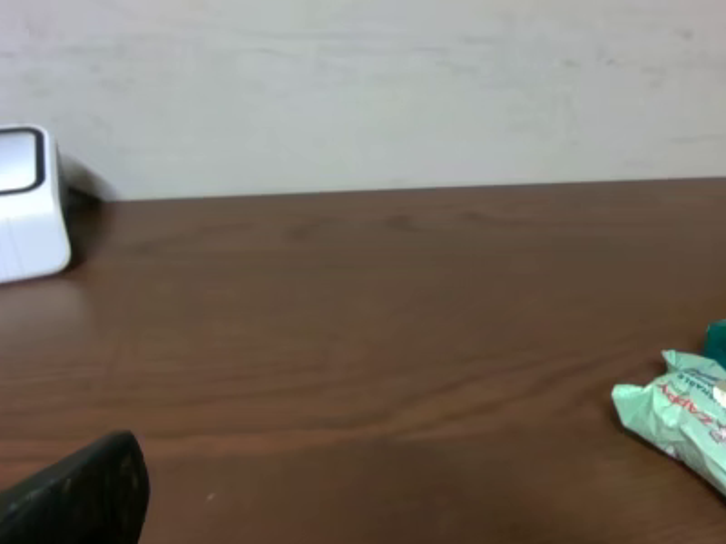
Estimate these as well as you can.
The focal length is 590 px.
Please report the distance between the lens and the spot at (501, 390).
35.9 cm
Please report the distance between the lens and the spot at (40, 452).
33.3 cm
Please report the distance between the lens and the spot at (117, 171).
59.0 cm
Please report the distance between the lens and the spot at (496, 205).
59.2 cm
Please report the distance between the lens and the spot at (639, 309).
42.9 cm
